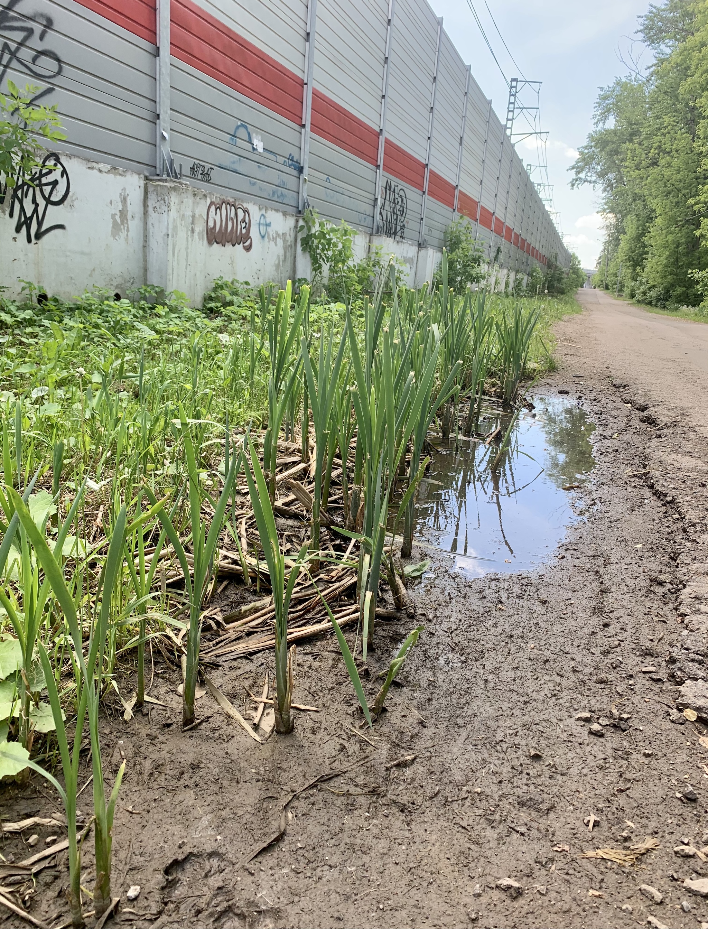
Q: Could you estimate how far the green reed plant located at column 198, row 556 is from the camera in metres?
A: approximately 1.44 meters
Q: What depth does the camera see the dried plant debris located at column 624, row 853 at in metres?
A: approximately 1.36 meters
Q: At what distance from the camera does the surface at column 428, row 731 appear in metres?
A: approximately 1.48 meters
Q: Checking: how far is the surface at column 704, row 738 from my camera right now in metres?
A: approximately 1.49 meters
Q: What's the camera's distance to the surface at column 688, row 715 in metres?
A: approximately 1.52 meters
Q: From the surface at column 688, row 715, how far is the dried plant debris located at column 624, row 853 in metres?
A: approximately 0.32 meters
Q: Let me know the depth of the surface at column 646, row 657. Answer in metres.
A: approximately 1.61 meters
